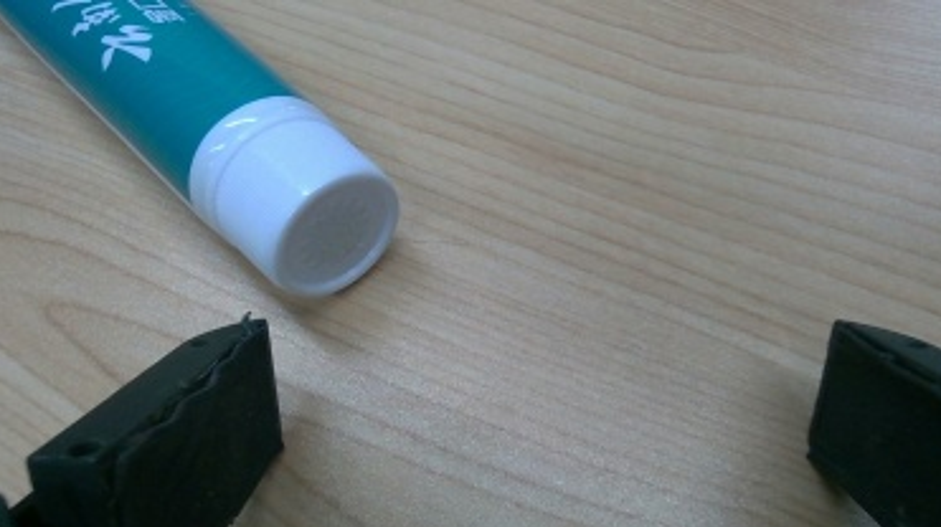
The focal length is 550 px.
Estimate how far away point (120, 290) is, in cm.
11.1
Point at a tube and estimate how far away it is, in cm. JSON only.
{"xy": [249, 153], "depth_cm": 9.1}
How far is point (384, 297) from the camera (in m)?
0.111
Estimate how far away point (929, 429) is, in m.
0.065
